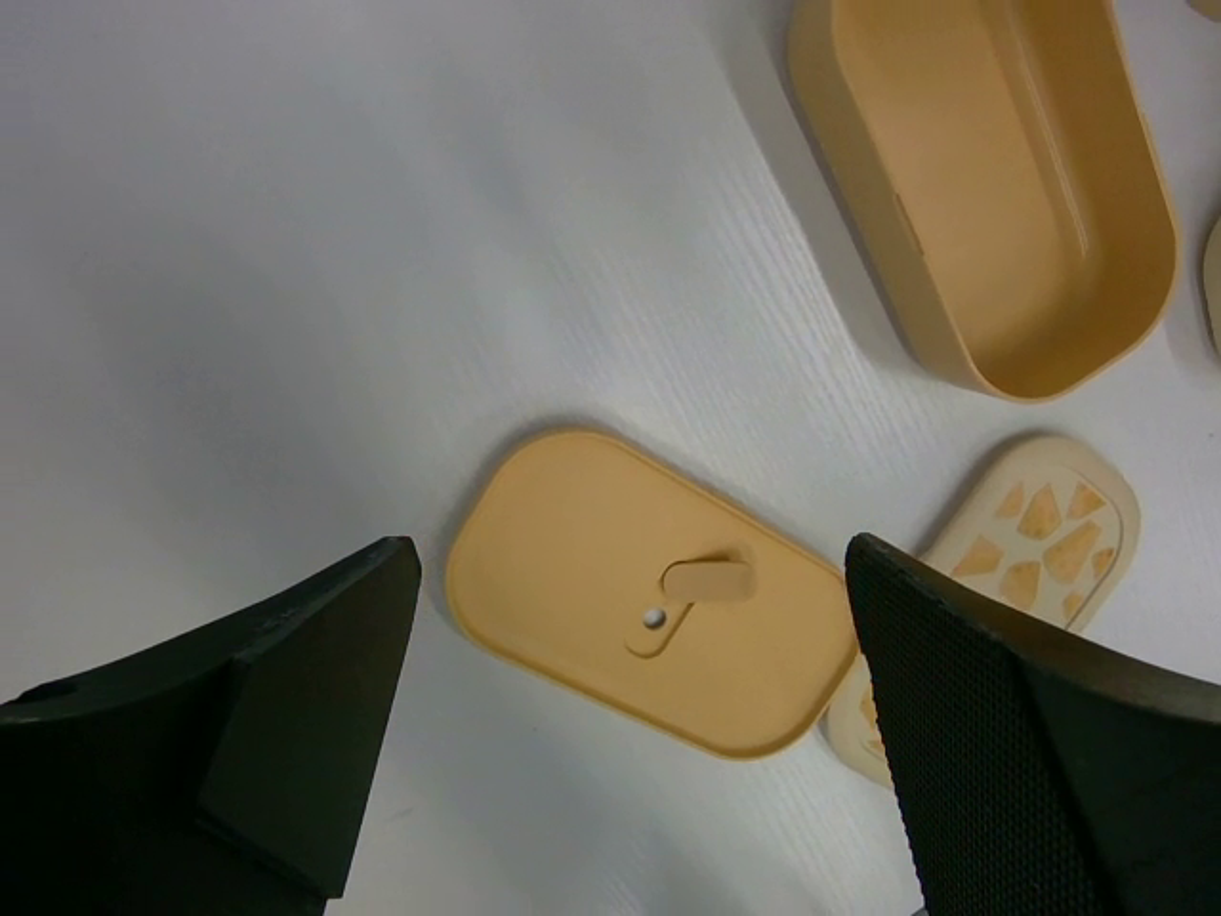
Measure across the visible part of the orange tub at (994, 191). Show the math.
Real size ≈ 11.2 cm
Edges: (852, 220), (1148, 134)
Size in pixels = √((1148 - 852)² + (220 - 134)²) = 308 px
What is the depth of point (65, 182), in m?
0.239
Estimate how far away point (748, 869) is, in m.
0.366
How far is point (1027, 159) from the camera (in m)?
0.310
